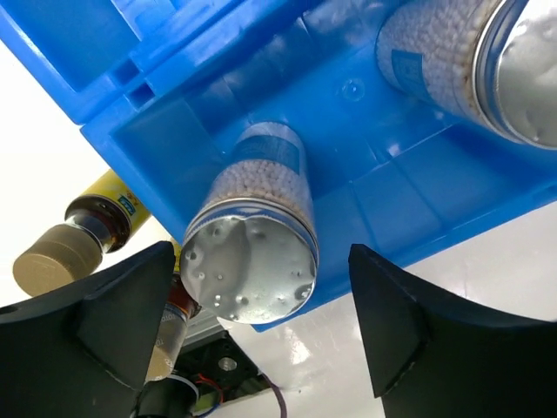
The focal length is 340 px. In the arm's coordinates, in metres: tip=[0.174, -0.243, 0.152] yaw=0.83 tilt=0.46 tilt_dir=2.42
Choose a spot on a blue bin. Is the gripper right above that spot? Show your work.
Blue bin: at (409, 180)
Going straight down, the gripper lands at: (259, 250)
Offset right in the picture ≈ 0.098 m
Offset up in the picture ≈ 0.000 m
Picture right, in the arm's axes = (cos(yaw), sin(yaw)) = (cos(0.83), sin(0.83)) = (0.675, 0.738)
Picture up, in the arm's axes = (-sin(yaw), cos(yaw)) = (-0.738, 0.675)
Move = offset right · picture right + offset up · picture up = 0.098 · (0.675, 0.738) + 0.000 · (-0.738, 0.675) = (0.066, 0.072) m
Target = tip + move = (0.174, -0.243) + (0.066, 0.072) = (0.240, -0.171) m
Distance to move = √(0.066² + 0.072²) = 0.098 m
Lined up (within 0.02 m)? 0.098 ≥ 0.02, so no
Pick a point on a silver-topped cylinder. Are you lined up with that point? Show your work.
Silver-topped cylinder: at (250, 252)
Going straight down, the gripper lands at: (259, 250)
Offset right in the picture ≈ -0.003 m
Offset up in the picture ≈ 0.007 m
Picture right, in the arm's axes = (cos(yaw), sin(yaw)) = (cos(0.83), sin(0.83)) = (0.675, 0.738)
Picture up, in the arm's axes = (-sin(yaw), cos(yaw)) = (-0.738, 0.675)
Move = offset right · picture right + offset up · picture up = -0.003 · (0.675, 0.738) + 0.007 · (-0.738, 0.675) = (-0.007, 0.003) m
Target = tip + move = (0.174, -0.243) + (-0.007, 0.003) = (0.167, -0.240) m
Distance to move = √((-0.007)² + 0.003²) = 0.008 m
Lined up (within 0.02 m)? 0.008 < 0.02, so yes
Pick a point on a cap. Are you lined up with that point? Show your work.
Cap: at (66, 254)
Going straight down, the gripper lands at: (259, 250)
Offset right in the picture ≈ -0.086 m
Offset up in the picture ≈ -0.003 m
Picture right, in the arm's axes = (cos(yaw), sin(yaw)) = (cos(0.83), sin(0.83)) = (0.675, 0.738)
Picture up, in the arm's axes = (-sin(yaw), cos(yaw)) = (-0.738, 0.675)
Move = offset right · picture right + offset up · picture up = -0.086 · (0.675, 0.738) + (-0.003) · (-0.738, 0.675) = (-0.056, -0.065) m
Target = tip + move = (0.174, -0.243) + (-0.056, -0.065) = (0.118, -0.308) m
Distance to move = √((-0.056)² + (-0.065)²) = 0.086 m
Lined up (within 0.02 m)? 0.086 ≥ 0.02, so no
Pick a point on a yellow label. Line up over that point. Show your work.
Yellow label: at (109, 186)
Going straight down, the gripper lands at: (259, 250)
Offset right in the picture ≈ -0.089 m
Offset up in the picture ≈ 0.009 m
Picture right, in the arm's axes = (cos(yaw), sin(yaw)) = (cos(0.83), sin(0.83)) = (0.675, 0.738)
Picture up, in the arm's axes = (-sin(yaw), cos(yaw)) = (-0.738, 0.675)
Move = offset right · picture right + offset up · picture up = -0.089 · (0.675, 0.738) + 0.009 · (-0.738, 0.675) = (-0.067, -0.060) m
Target = tip + move = (0.174, -0.243) + (-0.067, -0.060) = (0.107, -0.303) m
Distance to move = √((-0.067)² + (-0.060)²) = 0.090 m
Lined up before the move (within 0.02 m)? 0.090 ≥ 0.02, so no
